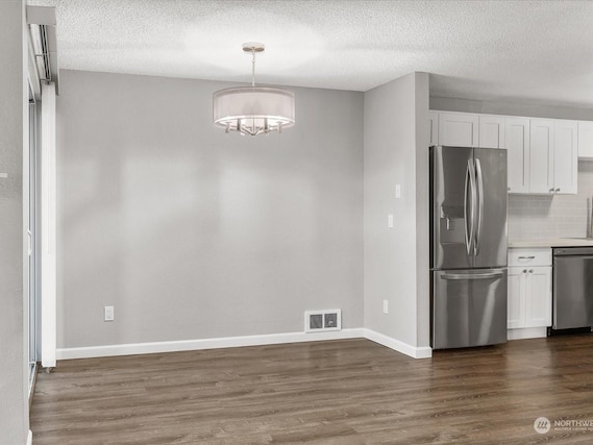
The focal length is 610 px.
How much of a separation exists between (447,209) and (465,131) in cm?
107

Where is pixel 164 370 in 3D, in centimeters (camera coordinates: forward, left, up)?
(467, 102, -114)

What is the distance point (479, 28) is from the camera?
4.01 meters

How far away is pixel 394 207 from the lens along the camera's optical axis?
5.47 meters

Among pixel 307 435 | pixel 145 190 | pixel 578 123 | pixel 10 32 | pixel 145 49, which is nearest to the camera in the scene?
pixel 10 32

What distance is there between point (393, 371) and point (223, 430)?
5.71 feet

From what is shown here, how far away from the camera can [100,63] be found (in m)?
4.80

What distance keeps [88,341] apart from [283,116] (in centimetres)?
257

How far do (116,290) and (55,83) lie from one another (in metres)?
1.77

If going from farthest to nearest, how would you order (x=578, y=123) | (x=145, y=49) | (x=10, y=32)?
(x=578, y=123) → (x=145, y=49) → (x=10, y=32)

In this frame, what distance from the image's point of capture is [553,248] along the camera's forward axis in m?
6.03

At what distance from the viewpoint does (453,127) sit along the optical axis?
19.2 feet

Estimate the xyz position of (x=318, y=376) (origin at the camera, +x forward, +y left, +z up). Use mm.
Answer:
(4525, -162, -1147)

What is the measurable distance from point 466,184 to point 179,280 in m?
2.65

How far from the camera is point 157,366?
4792 millimetres

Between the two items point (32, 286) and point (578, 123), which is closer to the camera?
point (32, 286)

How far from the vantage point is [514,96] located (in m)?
6.31

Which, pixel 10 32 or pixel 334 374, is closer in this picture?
pixel 10 32

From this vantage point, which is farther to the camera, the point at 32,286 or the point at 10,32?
the point at 32,286

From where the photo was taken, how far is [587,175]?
7.06 meters

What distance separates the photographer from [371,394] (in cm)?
409

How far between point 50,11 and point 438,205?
344cm

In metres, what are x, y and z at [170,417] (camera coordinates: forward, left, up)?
(3.59, 0.75, -1.16)
